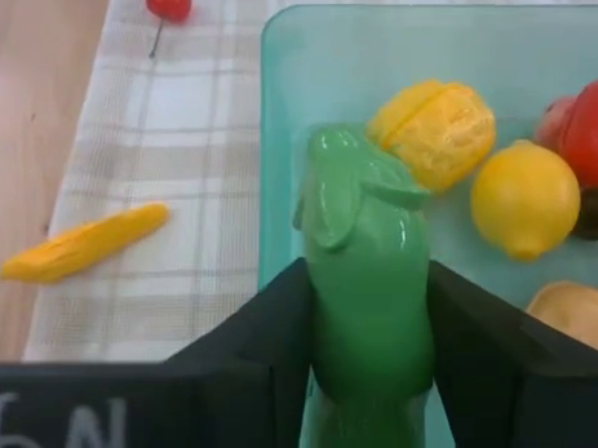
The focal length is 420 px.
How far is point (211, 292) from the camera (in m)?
0.19
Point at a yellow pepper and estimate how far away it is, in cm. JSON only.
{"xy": [80, 247], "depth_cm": 17.5}
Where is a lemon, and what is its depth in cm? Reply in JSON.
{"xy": [526, 185], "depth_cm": 17.1}
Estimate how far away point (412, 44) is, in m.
0.18
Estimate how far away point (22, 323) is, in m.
0.18
